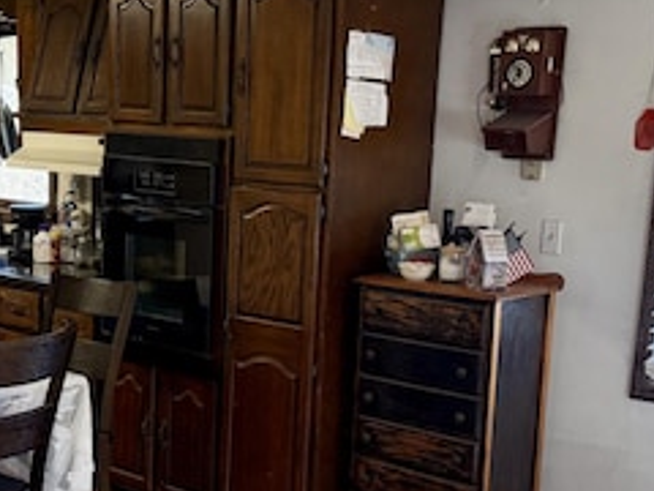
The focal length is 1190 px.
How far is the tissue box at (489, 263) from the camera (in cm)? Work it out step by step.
Edge pixels: (489, 228), (489, 290)
Actual size ≈ 20.2 cm
Apparent size = 290 - 228 = 62 px
Distance from the camera = focal length × actual size / apparent size = 1190 × 20.2 / 62 = 387.7 cm
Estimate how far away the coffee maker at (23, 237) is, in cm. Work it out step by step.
Edge pixels: (29, 203), (24, 266)
Actual size ≈ 30.3 cm
Apparent size = √((29 - 24)² + (266 - 203)²) = 63 px
Distance from the camera = focal length × actual size / apparent size = 1190 × 30.3 / 63 = 572.3 cm
